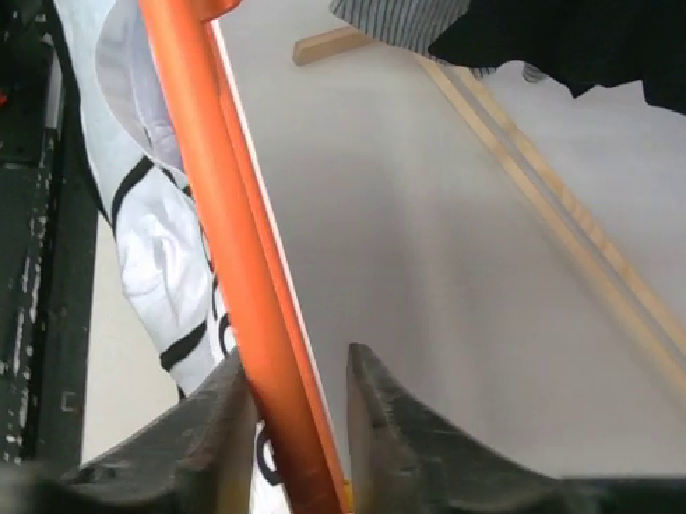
- How much farther from the viewer is the spot at x=539, y=274 than the spot at x=298, y=495? Answer in a sentence.
- Behind the spot at x=298, y=495, at a greater camera distance, sits the spot at x=539, y=274, by 47.4 cm.
- How much farther from the viewer is the spot at x=331, y=71 than the spot at x=509, y=418? Answer in a sentence.
- Behind the spot at x=509, y=418, at a greater camera distance, sits the spot at x=331, y=71, by 13.2 cm.
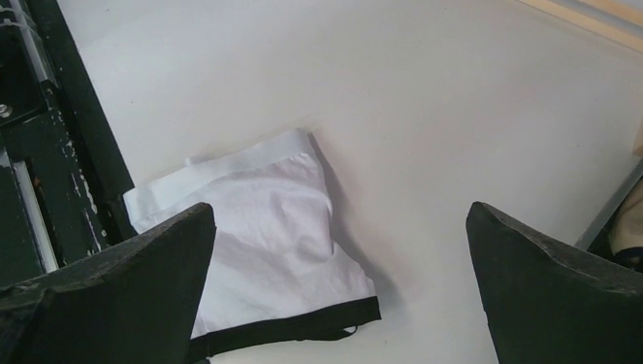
- How much farther from the viewer is the spot at x=55, y=70 than the spot at x=532, y=161? Answer in a sentence.
- Behind the spot at x=532, y=161, at a greater camera distance, sits the spot at x=55, y=70, by 8.0 cm.
- How much farther from the viewer is the spot at x=254, y=128 than the spot at x=591, y=294? Answer in a sentence.
- Behind the spot at x=591, y=294, at a greater camera distance, sits the spot at x=254, y=128, by 36.9 cm.
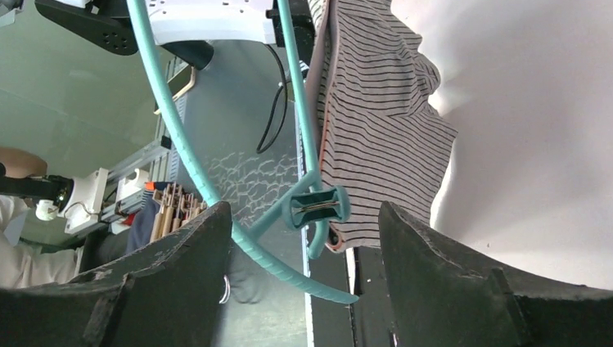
- How much farther from the viewer is the spot at x=18, y=91 than the spot at x=586, y=254? Answer in a sentence.
- Behind the spot at x=586, y=254, at a greater camera distance, sits the spot at x=18, y=91, by 98.9 cm.
- How much farther from the viewer is the spot at x=48, y=177 than the spot at x=193, y=205? Answer in a sentence.
- Behind the spot at x=193, y=205, at a greater camera distance, sits the spot at x=48, y=177, by 25.0 cm.
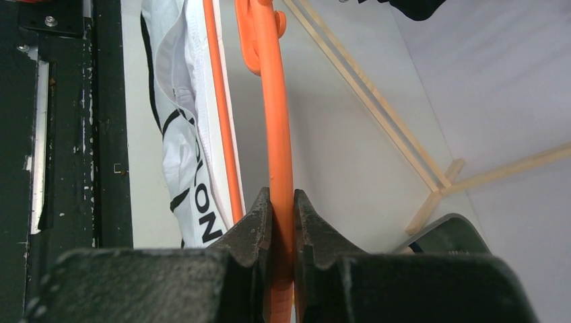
- How much farther from the viewer is the spot at x=443, y=190 than the spot at x=552, y=155? Answer in a sentence.
- Behind the spot at x=552, y=155, at a greater camera distance, sits the spot at x=443, y=190, by 16.8 cm.
